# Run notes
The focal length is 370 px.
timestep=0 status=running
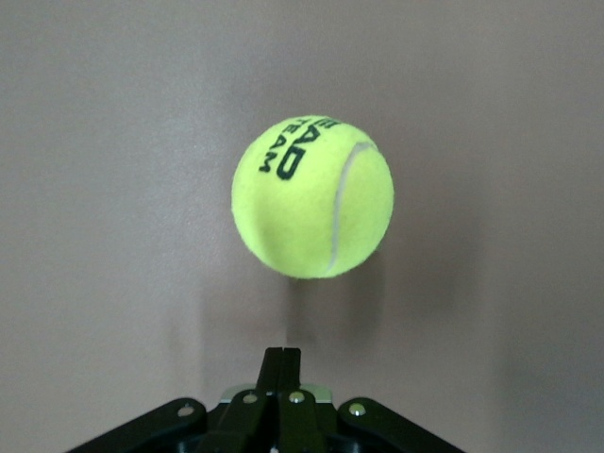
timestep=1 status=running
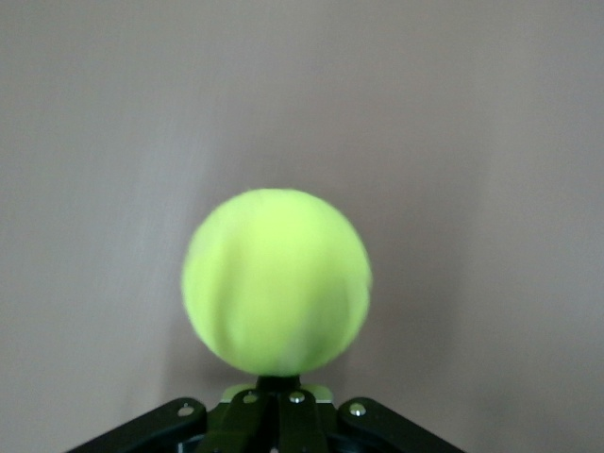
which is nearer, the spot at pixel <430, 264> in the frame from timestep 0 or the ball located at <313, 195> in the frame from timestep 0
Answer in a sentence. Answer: The ball located at <313, 195> in the frame from timestep 0 sits closer.
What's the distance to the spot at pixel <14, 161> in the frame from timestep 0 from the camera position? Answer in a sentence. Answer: I'd estimate 170 millimetres.
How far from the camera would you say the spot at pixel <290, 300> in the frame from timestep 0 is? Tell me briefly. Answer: Somewhere near 183 millimetres.
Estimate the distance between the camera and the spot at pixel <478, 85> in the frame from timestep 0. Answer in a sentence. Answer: I'd estimate 180 millimetres.
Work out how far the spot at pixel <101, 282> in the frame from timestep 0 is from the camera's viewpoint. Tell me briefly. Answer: Around 177 millimetres.
